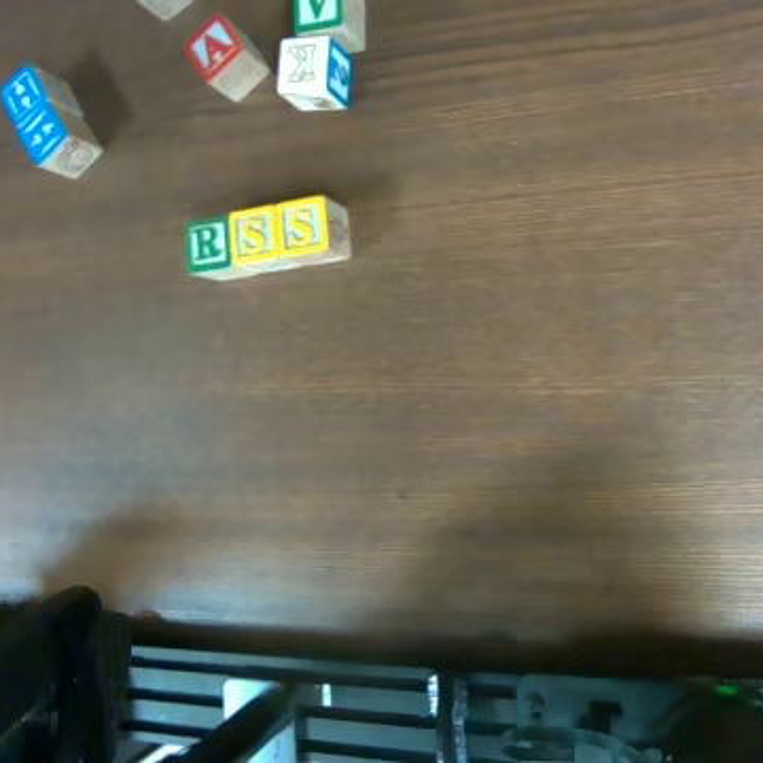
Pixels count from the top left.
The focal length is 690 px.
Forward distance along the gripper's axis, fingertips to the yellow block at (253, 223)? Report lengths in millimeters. 315
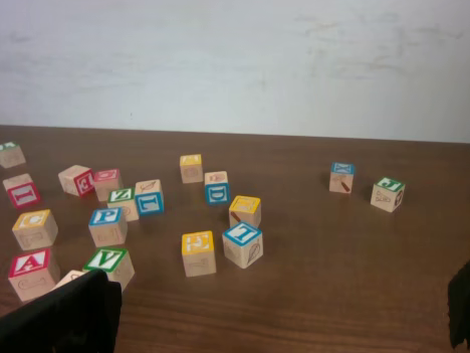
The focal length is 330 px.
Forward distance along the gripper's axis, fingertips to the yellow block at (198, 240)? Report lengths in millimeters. 200
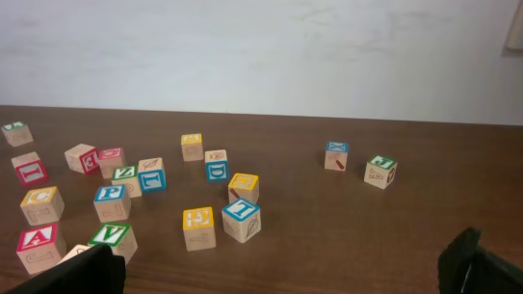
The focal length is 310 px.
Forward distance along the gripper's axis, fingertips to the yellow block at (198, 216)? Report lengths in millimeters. 200
